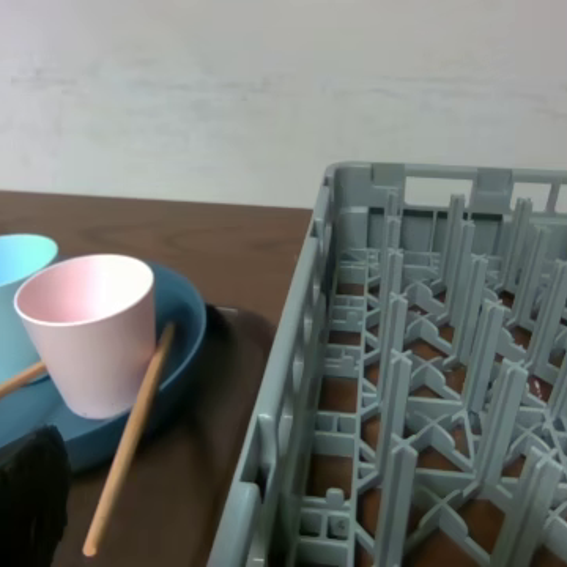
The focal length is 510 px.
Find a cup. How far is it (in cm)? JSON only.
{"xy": [87, 300], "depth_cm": 32.8}
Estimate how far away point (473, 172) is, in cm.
44.8
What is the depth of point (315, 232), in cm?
34.4
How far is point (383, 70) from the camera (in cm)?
53.8
